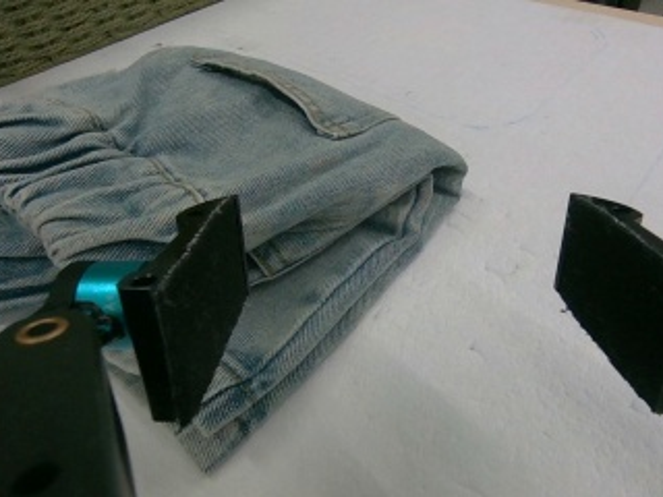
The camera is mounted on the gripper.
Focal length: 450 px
(1) Between the folded jeans at [239, 156] and the point at [407, 373], what's the distance in millimetres? Leave out the unit.
Solution: 109
(2) Between the point at [297, 363] and the point at [56, 464], what's the distance in millimetres? Leave out the unit.
Solution: 105
(3) Between the point at [262, 247] and the point at [371, 355], what's the distance in millimetres? Leave out the unit.
Solution: 57
(4) Between the point at [460, 222] and the point at [431, 278], what's the distance in millimetres? Leave out the unit.
Solution: 36
